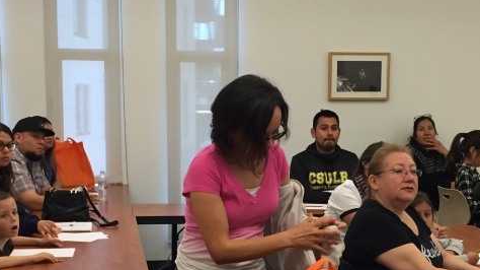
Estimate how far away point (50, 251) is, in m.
3.71
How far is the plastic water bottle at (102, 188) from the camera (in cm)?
654.3
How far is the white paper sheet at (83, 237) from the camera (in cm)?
423.4
